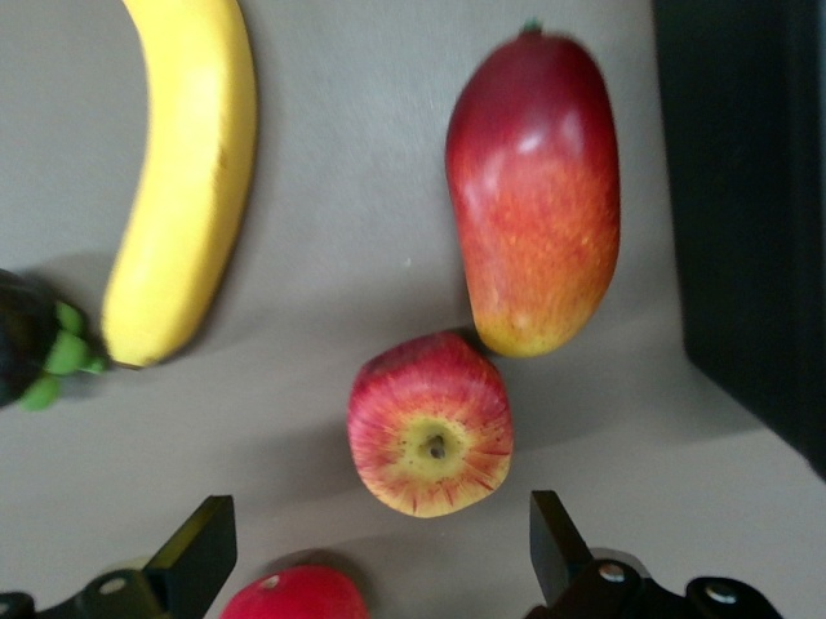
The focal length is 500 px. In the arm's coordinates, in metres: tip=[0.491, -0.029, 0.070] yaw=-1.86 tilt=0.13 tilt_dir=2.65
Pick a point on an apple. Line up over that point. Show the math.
Apple: pixel (429, 412)
Where the gripper would land: (390, 471)
Error right in the picture ≈ 0.014 m
Error up in the picture ≈ 0.022 m
Picture right, in the arm's axes = (cos(yaw), sin(yaw)) = (cos(-1.86), sin(-1.86)) = (-0.285, -0.958)
Picture up, in the arm's axes = (-sin(yaw), cos(yaw)) = (0.958, -0.285)
Move = error right × picture right + error up × picture up = 0.014 × (-0.285, -0.958) + 0.022 × (0.958, -0.285) = (0.017, -0.020) m
Goal = tip + move = (0.491, -0.029) + (0.017, -0.020) = (0.508, -0.049) m
Distance to move = √(0.017² + (-0.020)²) = 0.026 m
Already lined up (within 0.02 m)? 0.026 ≥ 0.02, so no
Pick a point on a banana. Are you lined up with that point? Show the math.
Banana: pixel (201, 128)
Where the gripper would land: (390, 471)
Error right in the picture ≈ -0.067 m
Error up in the picture ≈ 0.125 m
Picture right, in the arm's axes = (cos(yaw), sin(yaw)) = (cos(-1.86), sin(-1.86)) = (-0.285, -0.958)
Picture up, in the arm's axes = (-sin(yaw), cos(yaw)) = (0.958, -0.285)
Move = error right × picture right + error up × picture up = -0.067 × (-0.285, -0.958) + 0.125 × (0.958, -0.285) = (0.139, 0.029) m
Goal = tip + move = (0.491, -0.029) + (0.139, 0.029) = (0.630, 0.000) m
Distance to move = √(0.139² + 0.029²) = 0.142 m
Lined up (within 0.02 m)? 0.142 ≥ 0.02, so no
